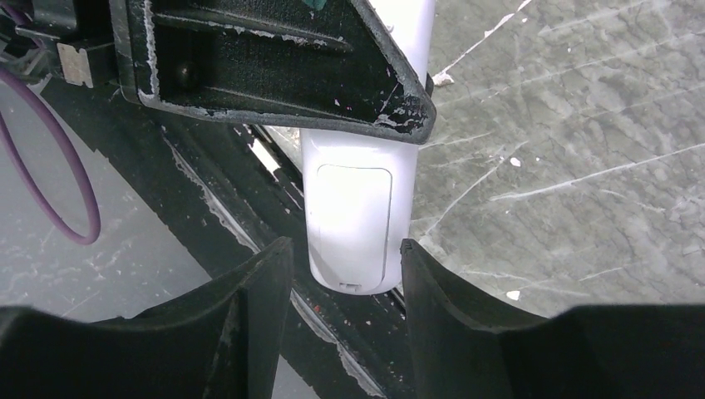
Prompt: Camera-to-surface at (650, 46) range? No need to be exact. Write numbers in words.
Response: twenty-three centimetres

Prompt: Depth reading at the surface at (223, 149)? No need to be exact. Write numbers in words.
Response: twenty-nine centimetres

Prompt: what is the distance from camera to the surface at (643, 140) minus the distance to the surface at (401, 70)
No need to be exact. Write numbers in words.
Response: fifteen centimetres

Prompt: Give me the depth of the surface at (530, 78). No need to be exact. Write numbers in words.
Response: twenty-five centimetres

Prompt: From the camera, how far is the surface at (413, 20)? No need to be exact. Write numbers in words.
Response: ten centimetres

Prompt: How much distance separates the camera from the surface at (523, 155)? No need to be exact. Write numbers in words.
Response: twenty-six centimetres

